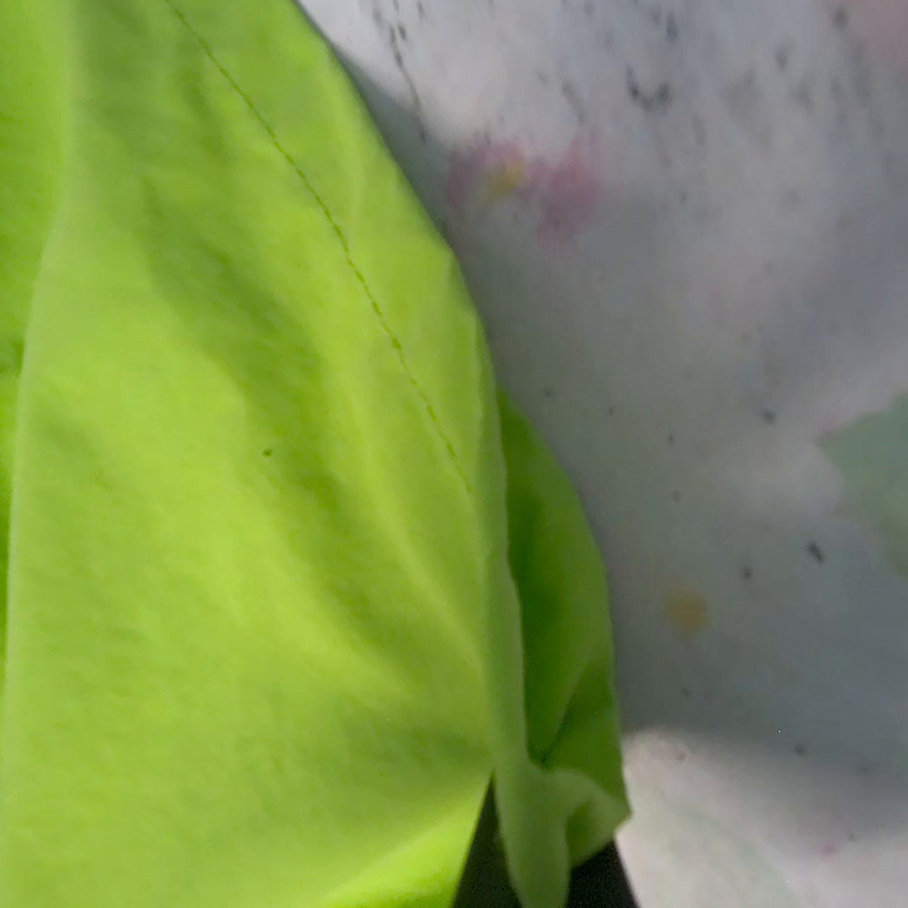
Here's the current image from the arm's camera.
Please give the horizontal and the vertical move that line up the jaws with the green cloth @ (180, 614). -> Left by 70 millimetres; up by 6 millimetres
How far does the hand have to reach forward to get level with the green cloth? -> Approx. 24 millimetres
